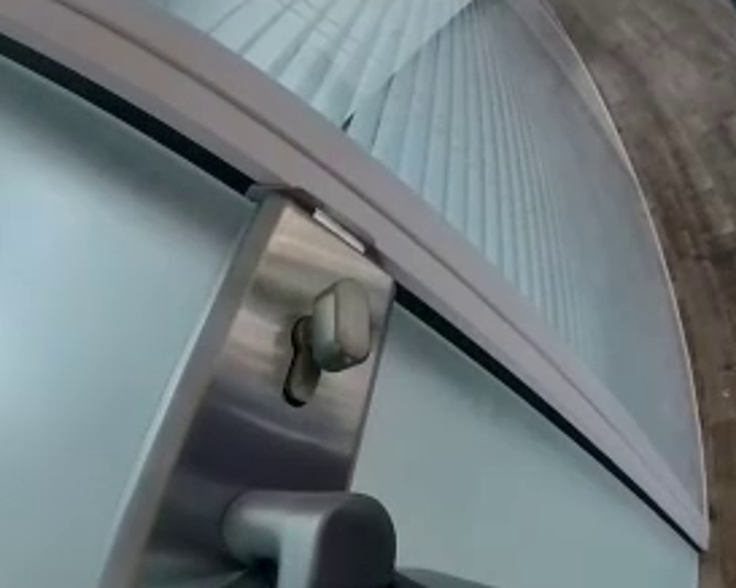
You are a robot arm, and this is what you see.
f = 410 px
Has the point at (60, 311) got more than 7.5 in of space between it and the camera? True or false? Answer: False
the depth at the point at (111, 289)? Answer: Roughly 5.7 in
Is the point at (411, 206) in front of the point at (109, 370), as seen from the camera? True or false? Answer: False
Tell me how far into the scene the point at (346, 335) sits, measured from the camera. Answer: Roughly 5.4 in
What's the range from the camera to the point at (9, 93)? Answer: Roughly 5.5 in
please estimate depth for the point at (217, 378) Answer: Roughly 4.9 in
